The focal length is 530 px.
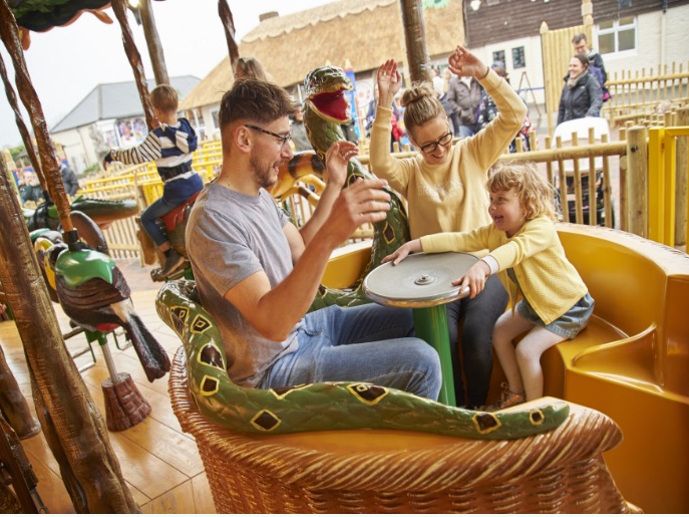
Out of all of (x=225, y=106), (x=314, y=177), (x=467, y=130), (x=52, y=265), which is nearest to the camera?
(x=225, y=106)

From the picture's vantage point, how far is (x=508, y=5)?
8.95m

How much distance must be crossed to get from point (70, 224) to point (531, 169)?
5.18ft

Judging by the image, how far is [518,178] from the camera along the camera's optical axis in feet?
5.30

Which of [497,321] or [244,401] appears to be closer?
[244,401]

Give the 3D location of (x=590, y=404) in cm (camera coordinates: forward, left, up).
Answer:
(157, -72, -43)

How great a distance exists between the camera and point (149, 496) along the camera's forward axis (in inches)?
76.6

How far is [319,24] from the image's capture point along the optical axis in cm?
1215

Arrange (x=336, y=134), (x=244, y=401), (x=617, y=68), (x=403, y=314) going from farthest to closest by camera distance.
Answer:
(x=617, y=68) > (x=336, y=134) > (x=403, y=314) > (x=244, y=401)

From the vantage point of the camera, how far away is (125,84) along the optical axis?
2131cm

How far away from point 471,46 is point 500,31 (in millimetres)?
754

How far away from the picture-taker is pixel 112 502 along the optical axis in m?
1.66

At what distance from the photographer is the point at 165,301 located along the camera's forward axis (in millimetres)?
1454

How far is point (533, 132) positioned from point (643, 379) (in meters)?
2.75

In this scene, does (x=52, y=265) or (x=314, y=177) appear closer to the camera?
(x=52, y=265)

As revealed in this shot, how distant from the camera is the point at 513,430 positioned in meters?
0.94

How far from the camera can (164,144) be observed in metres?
2.92

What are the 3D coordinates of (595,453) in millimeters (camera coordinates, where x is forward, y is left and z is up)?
(982, -461, -358)

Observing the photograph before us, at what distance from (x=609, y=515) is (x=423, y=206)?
117 cm

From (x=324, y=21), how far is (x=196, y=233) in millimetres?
12111

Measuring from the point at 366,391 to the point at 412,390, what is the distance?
0.94 feet

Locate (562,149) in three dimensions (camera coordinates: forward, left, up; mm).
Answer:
(3113, -1269, 638)

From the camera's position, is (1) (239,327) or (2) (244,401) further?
(1) (239,327)
